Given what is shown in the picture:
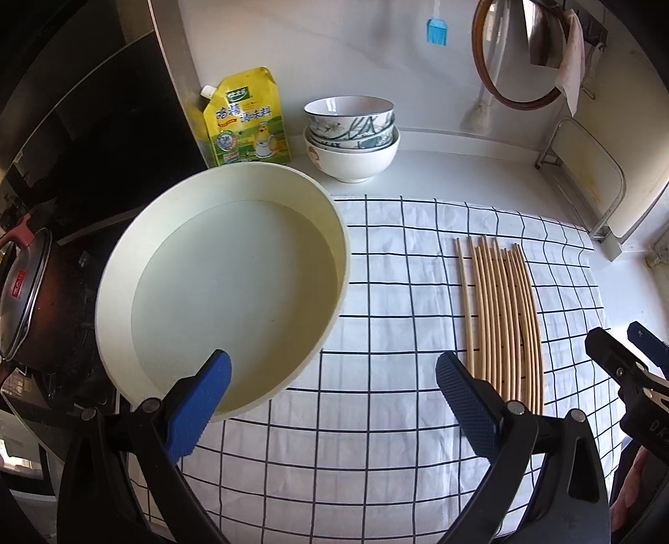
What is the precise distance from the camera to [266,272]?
266mm

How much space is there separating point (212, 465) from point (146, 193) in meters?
0.425

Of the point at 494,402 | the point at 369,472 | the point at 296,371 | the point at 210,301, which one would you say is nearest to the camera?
the point at 494,402

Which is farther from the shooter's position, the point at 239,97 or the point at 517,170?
the point at 517,170

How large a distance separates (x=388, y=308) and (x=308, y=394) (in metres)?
0.120

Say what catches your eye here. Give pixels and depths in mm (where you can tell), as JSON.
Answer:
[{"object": "white basin", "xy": [222, 289], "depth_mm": 258}, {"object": "dark pot", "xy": [25, 301]}, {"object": "basin stand stacked bowls", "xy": [350, 138], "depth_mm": 271}, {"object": "pouch", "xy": [245, 119], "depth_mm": 332}]

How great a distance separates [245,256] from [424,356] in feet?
0.720

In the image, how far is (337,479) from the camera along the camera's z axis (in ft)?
0.602

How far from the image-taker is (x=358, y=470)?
0.187 meters

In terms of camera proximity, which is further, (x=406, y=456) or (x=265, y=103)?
(x=265, y=103)

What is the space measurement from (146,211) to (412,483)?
0.431m

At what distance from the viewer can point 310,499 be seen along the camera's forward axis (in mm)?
173

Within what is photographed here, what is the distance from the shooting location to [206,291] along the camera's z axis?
25.8 centimetres

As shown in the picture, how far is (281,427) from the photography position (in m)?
0.210

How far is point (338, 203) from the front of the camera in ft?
1.073

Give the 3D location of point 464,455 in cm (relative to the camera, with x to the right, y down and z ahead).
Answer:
(12.9, 17.2, 18.5)

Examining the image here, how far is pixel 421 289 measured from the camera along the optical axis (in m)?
0.275

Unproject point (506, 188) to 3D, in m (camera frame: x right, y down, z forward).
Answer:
(0.314, -0.166, 0.367)
